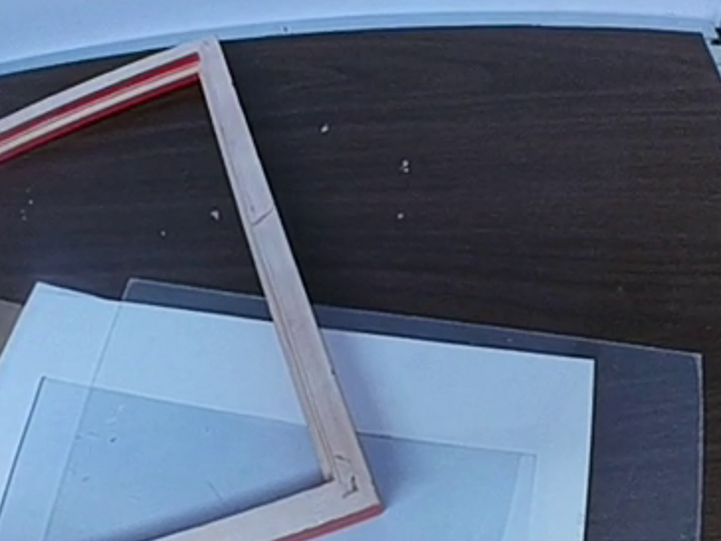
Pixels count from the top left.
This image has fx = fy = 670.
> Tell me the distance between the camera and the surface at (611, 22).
Approximately 448 mm
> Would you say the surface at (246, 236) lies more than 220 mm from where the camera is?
Yes
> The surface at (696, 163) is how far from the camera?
Approximately 365 mm
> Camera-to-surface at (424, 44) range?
Approximately 441 mm
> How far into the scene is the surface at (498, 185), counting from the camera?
Approximately 369 mm
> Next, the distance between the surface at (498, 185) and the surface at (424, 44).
Approximately 132 mm
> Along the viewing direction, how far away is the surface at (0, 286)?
Approximately 371 mm
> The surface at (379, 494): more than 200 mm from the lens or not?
Yes
